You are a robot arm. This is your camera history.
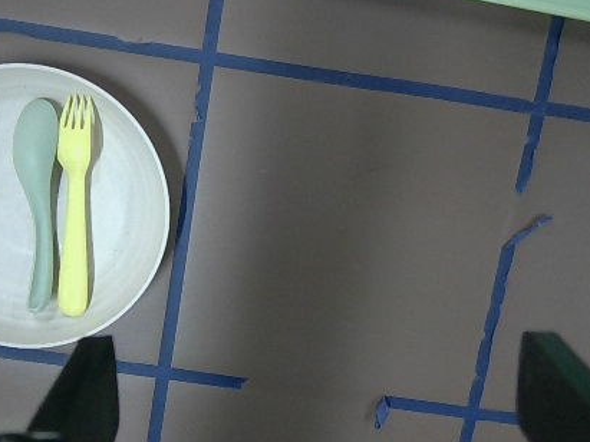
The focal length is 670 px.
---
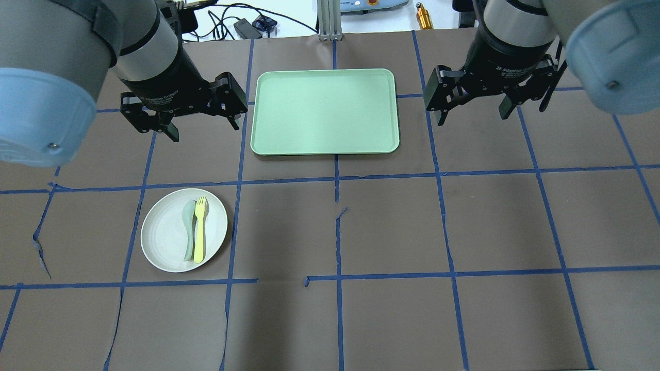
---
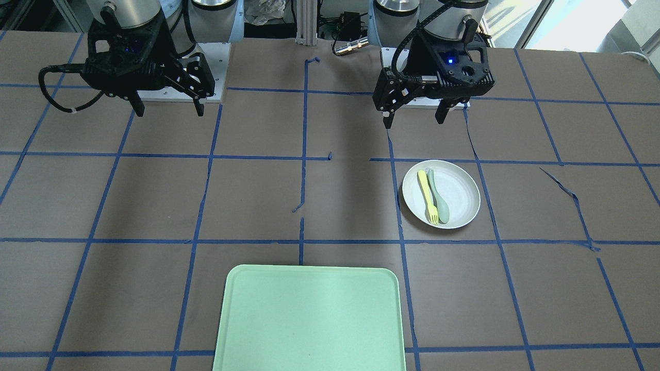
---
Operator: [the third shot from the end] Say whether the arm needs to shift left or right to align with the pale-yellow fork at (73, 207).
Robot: left
